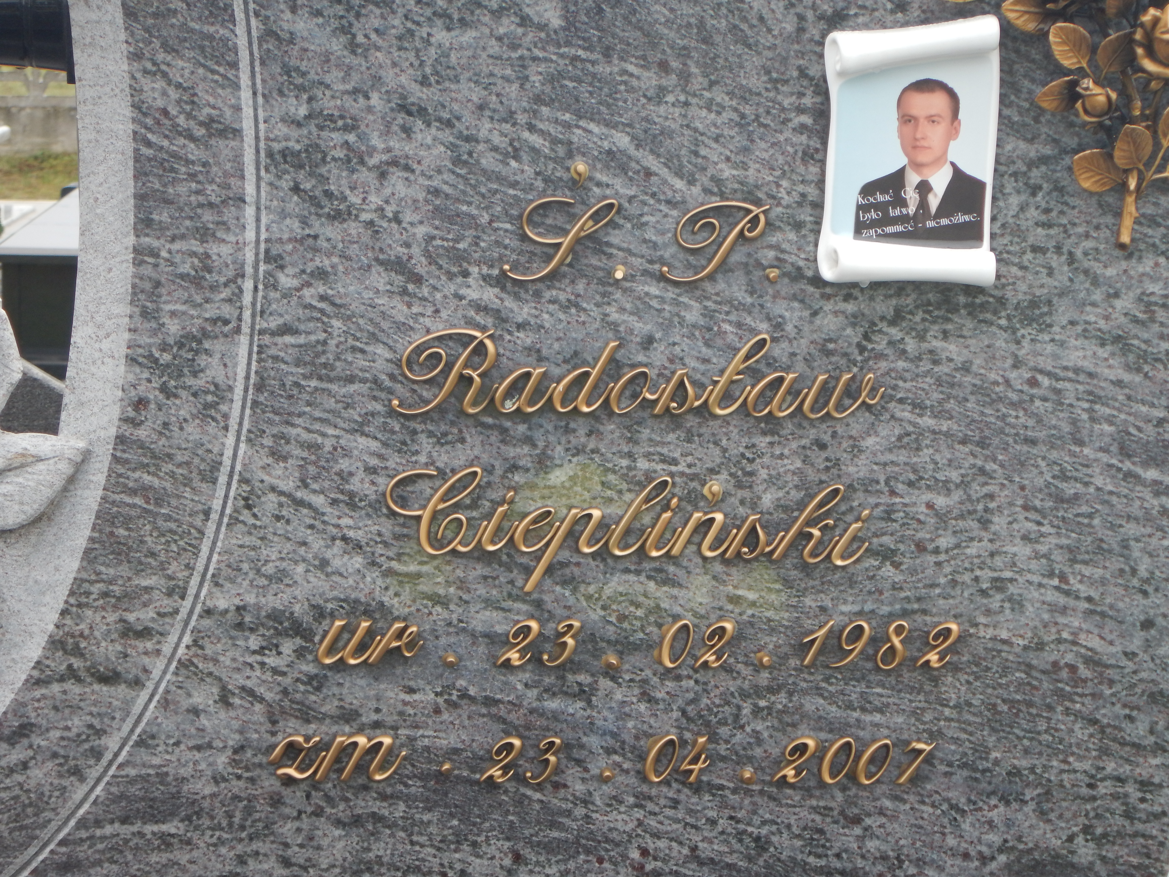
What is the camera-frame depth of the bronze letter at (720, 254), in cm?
246.6
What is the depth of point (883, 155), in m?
2.437
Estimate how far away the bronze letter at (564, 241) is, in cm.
247.4
